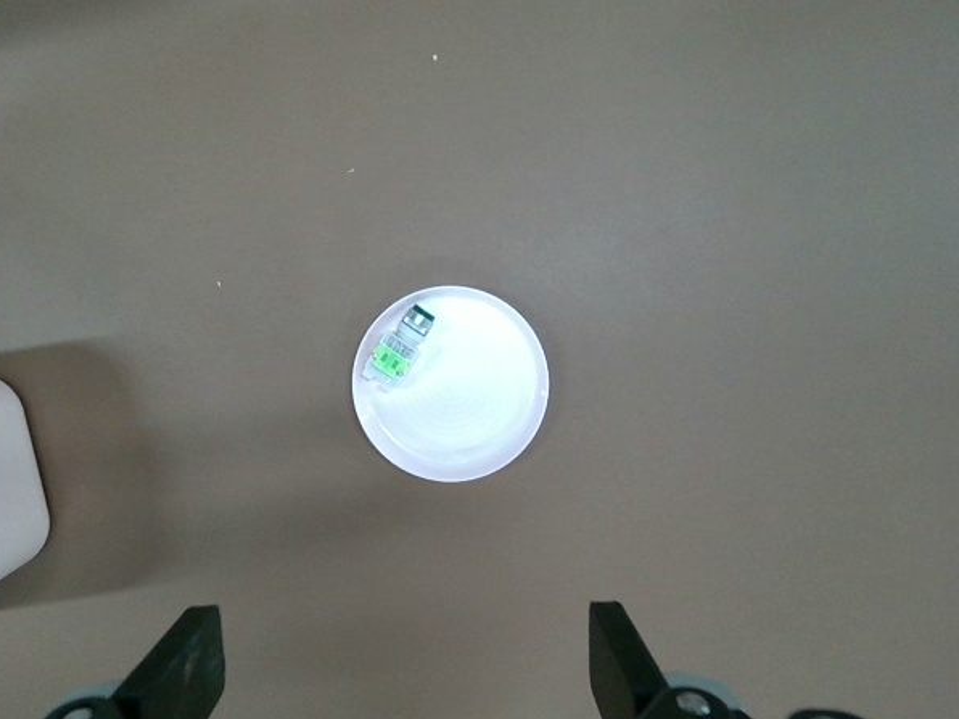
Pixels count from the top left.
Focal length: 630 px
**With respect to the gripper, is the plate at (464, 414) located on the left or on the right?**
Right.

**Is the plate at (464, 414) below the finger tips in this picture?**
No.

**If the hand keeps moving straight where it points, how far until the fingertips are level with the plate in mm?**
437 mm.

